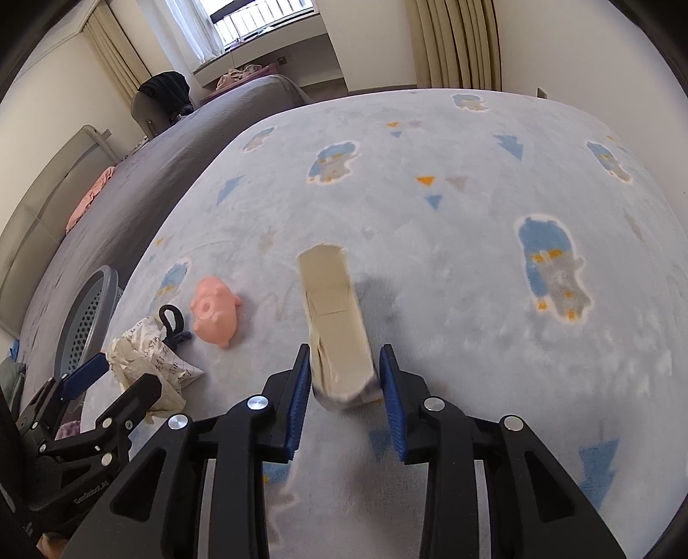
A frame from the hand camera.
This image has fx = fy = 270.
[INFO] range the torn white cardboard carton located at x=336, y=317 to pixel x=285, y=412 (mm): 47
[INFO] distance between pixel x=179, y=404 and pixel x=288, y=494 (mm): 94
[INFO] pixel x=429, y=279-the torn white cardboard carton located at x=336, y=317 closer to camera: torn white cardboard carton located at x=336, y=317
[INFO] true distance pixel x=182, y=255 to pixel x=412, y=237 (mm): 244
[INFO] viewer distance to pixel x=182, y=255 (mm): 257
